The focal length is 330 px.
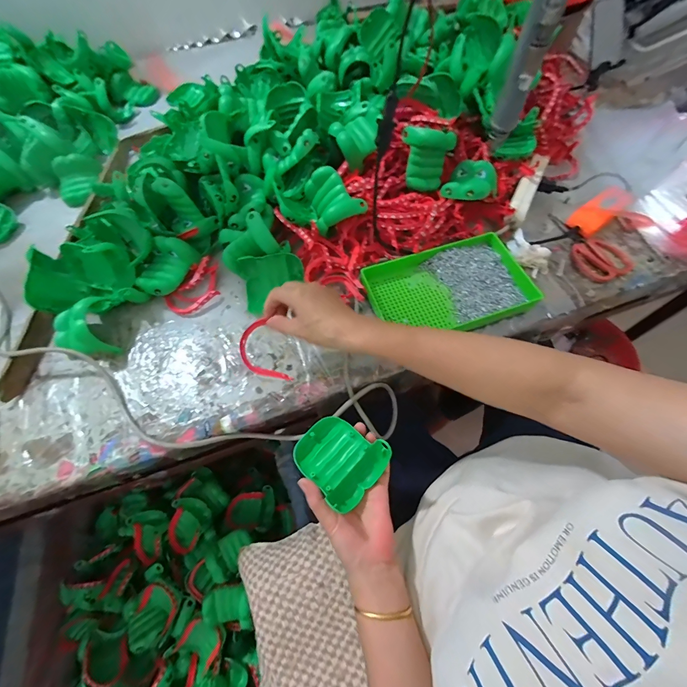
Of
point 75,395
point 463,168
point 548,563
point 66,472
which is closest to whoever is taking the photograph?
point 548,563

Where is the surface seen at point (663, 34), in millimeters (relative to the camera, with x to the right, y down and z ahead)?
(1190, -1151, 1224)

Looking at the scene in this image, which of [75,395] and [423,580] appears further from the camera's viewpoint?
[75,395]

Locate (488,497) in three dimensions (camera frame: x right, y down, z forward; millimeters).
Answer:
(163, 172, 368)

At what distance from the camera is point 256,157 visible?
574mm

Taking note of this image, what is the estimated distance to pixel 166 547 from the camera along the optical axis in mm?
685

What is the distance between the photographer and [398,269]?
555mm

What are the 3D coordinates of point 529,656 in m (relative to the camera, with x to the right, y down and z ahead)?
(0.113, 0.191, 0.200)

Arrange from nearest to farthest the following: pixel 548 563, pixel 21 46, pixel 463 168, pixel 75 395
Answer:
1. pixel 548 563
2. pixel 75 395
3. pixel 463 168
4. pixel 21 46

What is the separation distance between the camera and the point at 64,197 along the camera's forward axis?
657 millimetres

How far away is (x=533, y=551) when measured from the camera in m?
0.25

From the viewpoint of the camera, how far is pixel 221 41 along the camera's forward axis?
1057 millimetres

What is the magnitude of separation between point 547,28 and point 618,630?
500 millimetres

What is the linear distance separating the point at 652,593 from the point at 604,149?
857 millimetres

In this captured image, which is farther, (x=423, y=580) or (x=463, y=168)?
(x=463, y=168)

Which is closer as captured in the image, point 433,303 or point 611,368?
point 611,368

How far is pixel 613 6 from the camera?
680 millimetres

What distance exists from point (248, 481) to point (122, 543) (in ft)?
1.09

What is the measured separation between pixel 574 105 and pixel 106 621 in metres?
1.59

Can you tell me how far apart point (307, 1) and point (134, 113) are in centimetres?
73.5

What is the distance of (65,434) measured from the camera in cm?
45.2

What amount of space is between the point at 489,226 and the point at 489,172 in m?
0.09

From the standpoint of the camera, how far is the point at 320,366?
0.50 m
